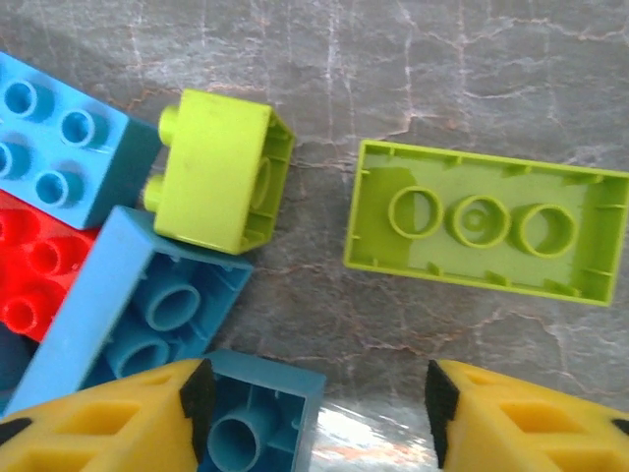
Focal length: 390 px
If I tell someone standing where the camera is to look left of the long upturned green brick at pixel 486,221 to find the small blue brick at pixel 254,413, is that correct advice? -> Yes.
Suppose the long upturned green brick at pixel 486,221 got nudged directly toward the small blue brick at pixel 254,413. Would it move to the right or left in the image? -> Left.
